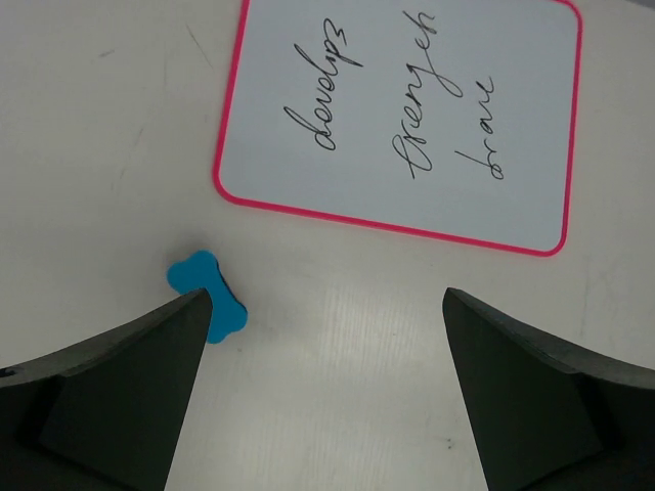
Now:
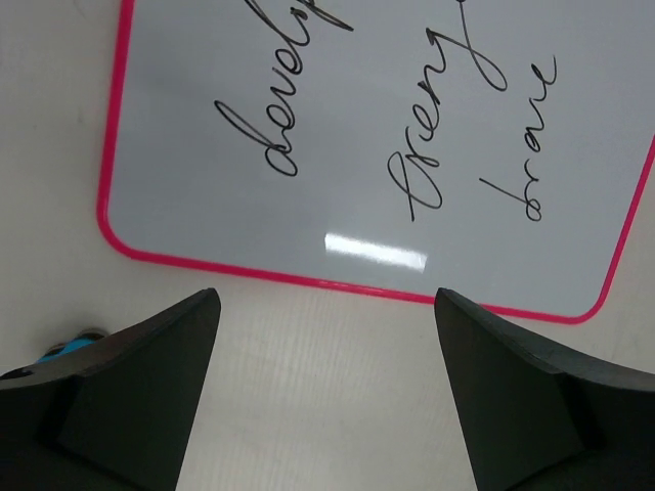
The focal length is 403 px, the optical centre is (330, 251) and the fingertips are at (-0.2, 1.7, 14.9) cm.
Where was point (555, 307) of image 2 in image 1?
[528, 242]
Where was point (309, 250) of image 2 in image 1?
[346, 198]
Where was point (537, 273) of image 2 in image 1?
[509, 216]
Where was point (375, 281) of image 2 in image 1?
[395, 220]
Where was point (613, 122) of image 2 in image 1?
[540, 114]
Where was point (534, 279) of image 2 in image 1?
[508, 221]
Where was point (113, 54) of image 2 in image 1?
[226, 84]
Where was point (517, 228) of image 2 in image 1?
[487, 184]
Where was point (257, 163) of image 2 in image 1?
[309, 142]
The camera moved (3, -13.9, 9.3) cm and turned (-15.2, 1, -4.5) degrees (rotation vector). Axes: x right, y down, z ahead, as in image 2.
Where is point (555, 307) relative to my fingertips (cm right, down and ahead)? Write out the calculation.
Same point in image 1: (528, 242)
Lens distortion: small
Without the rotation = (528, 242) rotated by (15.2, -1, 4.5) degrees = (531, 149)
Disparity in y = 149 - 307 = -158 px
Pixels from centre = 149 - 251 = -102 px
Depth = (focal length * move down - pixels from centre * move ahead) / disparity = (403 * (-13.9) - (-102) * 9.3) / (-158) = (-5601.7 - (-948.6)) / (-158) = -4653.1 / (-158) = 29.5 cm
Right of the camera ≈ 16.7 cm
Down from the camera ≈ 4.1 cm
Offset = (right, down, depth) - fingertips = (16.7, 4.1, 29.5) - (-0.2, 1.7, 14.9) = (16.9, 2.4, 14.6) cm
Would closing now pinch that exact spot? no
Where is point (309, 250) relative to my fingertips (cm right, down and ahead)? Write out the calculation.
Same point in image 1: (346, 198)
Lens distortion: small
Without the rotation = (346, 198) rotated by (15.2, -1, 4.5) degrees = (349, 84)
Disparity in y = 84 - 250 = -166 px
Pixels from centre = 84 - 251 = -167 px
Depth = (focal length * move down - pixels from centre * move ahead) / disparity = (403 * (-13.9) - (-167) * 9.3) / (-166) = (-5601.7 - (-1553.1)) / (-166) = -4048.6 / (-166) = 24.4 cm
Right of the camera = (x - centre x) * depth / focal length = (309 - 330) * 24.4 / 403 = -1.3 cm
Down from the camera = (y - centre y) * depth / focal length = (250 - 251) * 24.4 / 403 = -0.1 cm
Offset = (right, down, depth) - fingertips = (-1.3, -0.1, 24.4) - (-0.2, 1.7, 14.9) = (-1.1, -1.8, 9.5) cm
Would closing now pinch that exact spot? no
